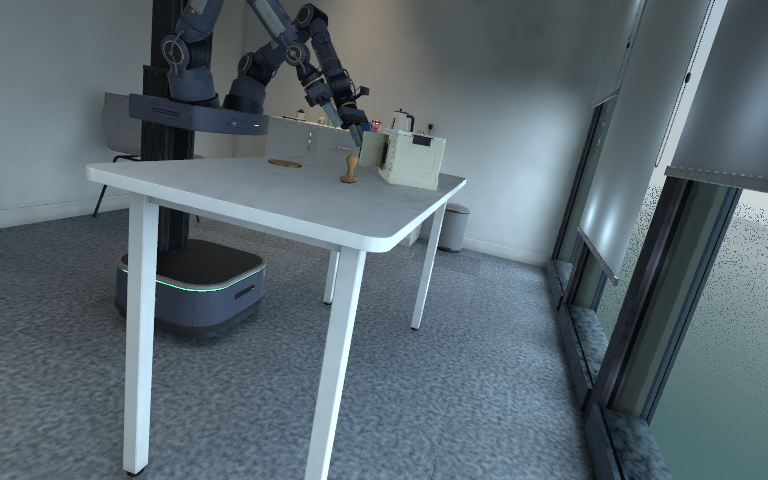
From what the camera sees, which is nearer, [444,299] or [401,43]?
[444,299]

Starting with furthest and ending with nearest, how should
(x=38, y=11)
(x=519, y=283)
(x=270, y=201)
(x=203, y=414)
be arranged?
(x=519, y=283) > (x=38, y=11) > (x=203, y=414) > (x=270, y=201)

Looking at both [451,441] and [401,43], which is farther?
[401,43]

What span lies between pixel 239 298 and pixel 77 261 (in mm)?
1047

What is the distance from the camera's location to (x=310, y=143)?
11.611 feet

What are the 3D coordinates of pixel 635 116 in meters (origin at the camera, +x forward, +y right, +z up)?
(1.846, 1.081, 0.531)

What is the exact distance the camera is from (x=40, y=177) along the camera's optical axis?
99.52 inches

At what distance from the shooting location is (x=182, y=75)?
1.363 m

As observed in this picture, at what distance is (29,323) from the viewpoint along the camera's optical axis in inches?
61.69

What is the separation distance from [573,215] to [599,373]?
211.7 centimetres

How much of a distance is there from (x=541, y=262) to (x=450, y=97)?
1589 mm

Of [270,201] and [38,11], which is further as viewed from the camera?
[38,11]

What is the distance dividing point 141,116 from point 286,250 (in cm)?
153.0

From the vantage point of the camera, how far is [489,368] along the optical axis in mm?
1846

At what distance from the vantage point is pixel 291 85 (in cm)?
394.2

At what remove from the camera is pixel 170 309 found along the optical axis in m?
1.566

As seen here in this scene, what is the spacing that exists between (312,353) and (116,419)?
0.691 metres

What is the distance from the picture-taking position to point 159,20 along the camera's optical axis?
1.528m

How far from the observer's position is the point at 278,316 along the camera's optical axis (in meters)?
1.960

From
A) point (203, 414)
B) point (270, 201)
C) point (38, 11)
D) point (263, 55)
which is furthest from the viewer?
point (38, 11)

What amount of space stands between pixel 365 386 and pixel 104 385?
2.737ft

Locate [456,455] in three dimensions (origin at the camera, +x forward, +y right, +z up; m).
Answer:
(1.305, 0.220, -0.655)

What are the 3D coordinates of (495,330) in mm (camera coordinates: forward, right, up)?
(2236, 581, -471)
